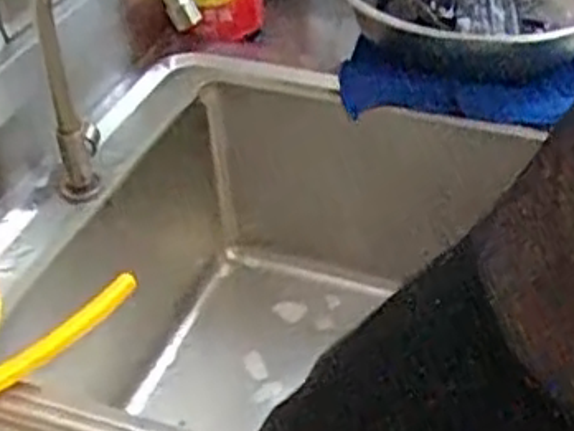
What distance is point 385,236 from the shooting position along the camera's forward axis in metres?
1.294

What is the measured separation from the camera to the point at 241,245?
1.166 meters

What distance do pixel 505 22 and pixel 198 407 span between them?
56.2 centimetres

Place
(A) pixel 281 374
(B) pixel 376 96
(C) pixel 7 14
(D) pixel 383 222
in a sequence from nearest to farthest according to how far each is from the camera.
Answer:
(C) pixel 7 14 < (B) pixel 376 96 < (A) pixel 281 374 < (D) pixel 383 222

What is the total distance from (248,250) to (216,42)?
0.877 feet

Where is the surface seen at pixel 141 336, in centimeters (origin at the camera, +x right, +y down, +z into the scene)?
(-17.0, 14.0, 109.0)

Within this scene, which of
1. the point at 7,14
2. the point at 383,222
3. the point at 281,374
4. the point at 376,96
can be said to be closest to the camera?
the point at 7,14

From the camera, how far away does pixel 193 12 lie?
0.720 m

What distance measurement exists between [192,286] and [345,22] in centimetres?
46.6

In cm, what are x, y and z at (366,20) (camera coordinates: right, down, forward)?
(9.1, -22.2, 104.1)

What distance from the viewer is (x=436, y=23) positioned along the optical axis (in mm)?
1037

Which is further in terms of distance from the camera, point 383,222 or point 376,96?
point 383,222

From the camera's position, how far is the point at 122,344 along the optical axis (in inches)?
42.44

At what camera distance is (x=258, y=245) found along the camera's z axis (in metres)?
1.186

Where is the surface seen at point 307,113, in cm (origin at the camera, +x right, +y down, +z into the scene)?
(2.5, -12.4, 111.7)

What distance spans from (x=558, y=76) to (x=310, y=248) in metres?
0.406

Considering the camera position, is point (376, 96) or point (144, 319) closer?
point (376, 96)

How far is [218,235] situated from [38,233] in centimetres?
32.6

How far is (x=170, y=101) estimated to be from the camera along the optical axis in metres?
1.036

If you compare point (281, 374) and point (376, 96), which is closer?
point (376, 96)

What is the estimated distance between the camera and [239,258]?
1.176 metres

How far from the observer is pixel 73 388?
1069mm

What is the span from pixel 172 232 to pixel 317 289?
19.9 cm
